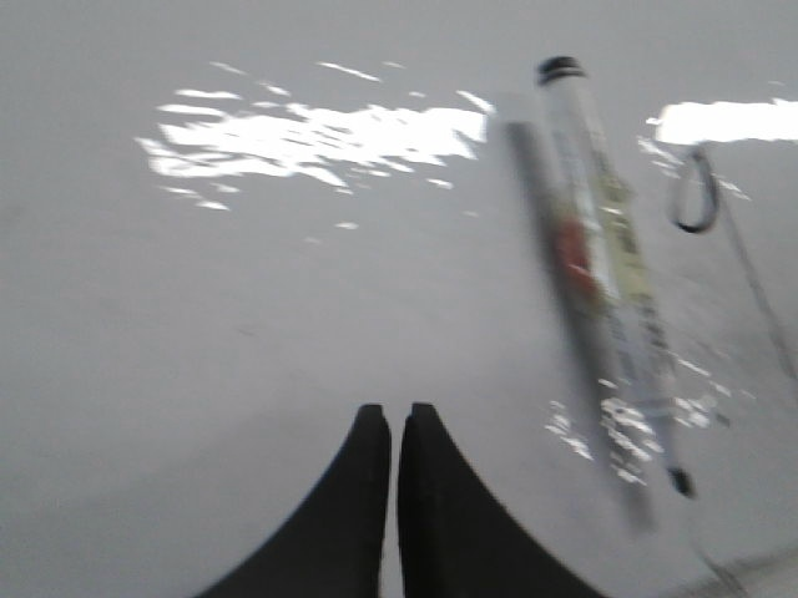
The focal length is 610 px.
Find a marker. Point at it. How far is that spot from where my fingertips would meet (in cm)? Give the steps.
Where the fingertips would meet: at (397, 448), depth: about 11.6 cm
Marker: at (596, 249), depth: about 20.5 cm
Ahead = object depth - fingertip depth = 20.5 - 11.6 = 8.9 cm
Right of the fingertips: about 6.6 cm
Down from the fingertips: about -4.1 cm
Straight-line distance = sqrt(ahead^2 + right^2 + down^2) = sqrt(8.9^2 + 6.6^2 + (-4.1)^2) = 11.8 cm
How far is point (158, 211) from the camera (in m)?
0.172
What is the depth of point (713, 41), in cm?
29.0
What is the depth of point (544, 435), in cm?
19.6
